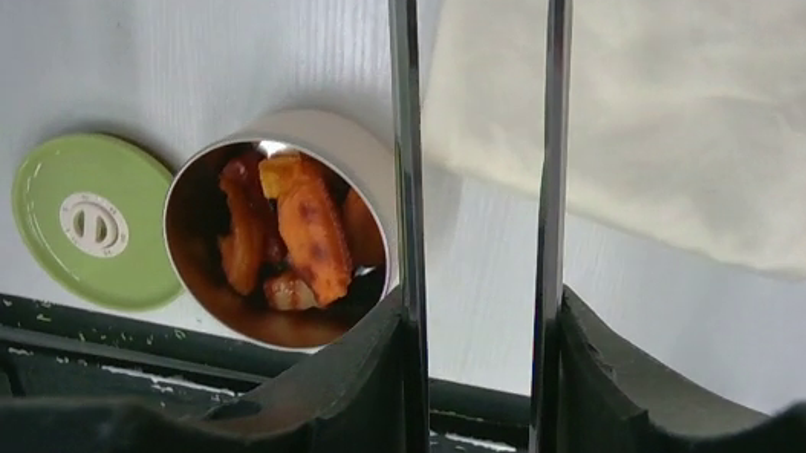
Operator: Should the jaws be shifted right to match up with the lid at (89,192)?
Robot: no
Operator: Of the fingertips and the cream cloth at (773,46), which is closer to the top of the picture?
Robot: the cream cloth at (773,46)
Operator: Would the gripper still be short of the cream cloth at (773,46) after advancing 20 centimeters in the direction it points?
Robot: no
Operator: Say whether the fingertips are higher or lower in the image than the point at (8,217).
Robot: lower
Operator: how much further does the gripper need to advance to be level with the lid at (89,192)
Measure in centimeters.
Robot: approximately 15.3 centimeters
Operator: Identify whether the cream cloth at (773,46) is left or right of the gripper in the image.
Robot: right
